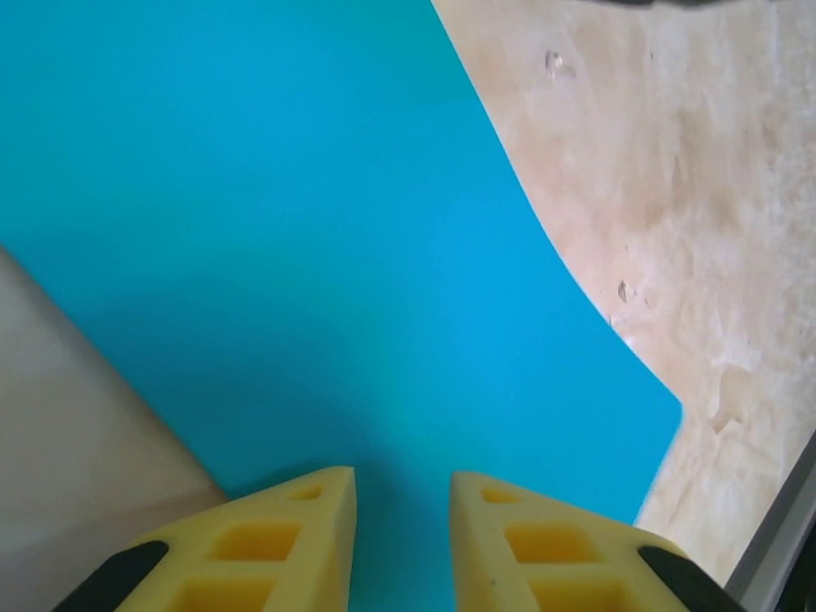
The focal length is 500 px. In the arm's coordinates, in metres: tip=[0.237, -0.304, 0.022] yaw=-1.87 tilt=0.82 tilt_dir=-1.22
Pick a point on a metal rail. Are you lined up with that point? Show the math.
Metal rail: at (789, 517)
Going straight down, the gripper lands at: (387, 486)
Gap right in the image ≈ 0.270 m
Gap up in the image ≈ -0.074 m
Image right, in the arm's axes = (cos(yaw), sin(yaw)) = (cos(-1.87), sin(-1.87)) = (-0.295, -0.956)
Image up, in the arm's axes = (-sin(yaw), cos(yaw)) = (0.956, -0.295)
Move = gap right × image right + gap up × image up = 0.270 × (-0.295, -0.956) + (-0.074) × (0.956, -0.295) = (-0.150, -0.236) m
Goal = tip + move = (0.237, -0.304) + (-0.150, -0.236) = (0.087, -0.540) m
Length of the move = √((-0.150)² + (-0.236)²) = 0.280 m
Lined up (within 0.02 m)? 0.280 ≥ 0.02, so no
